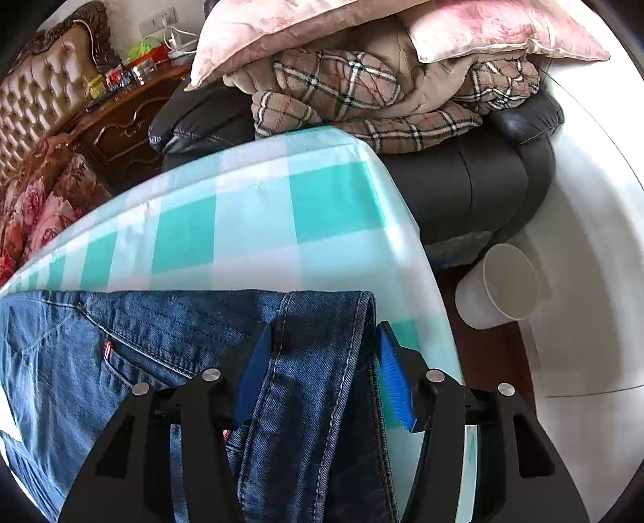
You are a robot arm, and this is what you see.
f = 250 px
what is distance of the spot at (529,220) to the camera
a) 50.4 cm
b) 26.6 cm
Answer:
a
From the viewpoint of this shot, is the spot at (167,134) under 60 cm away?
a) Yes
b) No
Answer:
a
Please report the distance between the lens and the spot at (494,282).
a) 28.6 cm
b) 13.7 cm
c) 124.1 cm
d) 59.6 cm
Answer:
d
Please tell me the depth of the spot at (195,297) as seen from the camera.
a) 12.5 cm
b) 43.3 cm
c) 18.9 cm
d) 28.6 cm
Answer:
a
How far off is the spot at (421,285) from whoever took this picture?
a) 20.8 cm
b) 12.7 cm
Answer:
b
Guess how far the spot at (339,238) is from the lens.
a) 3.0 cm
b) 6.5 cm
c) 14.2 cm
d) 31.0 cm
Answer:
c
Estimate depth: the spot at (380,241).
a) 13.9 cm
b) 19.7 cm
Answer:
a
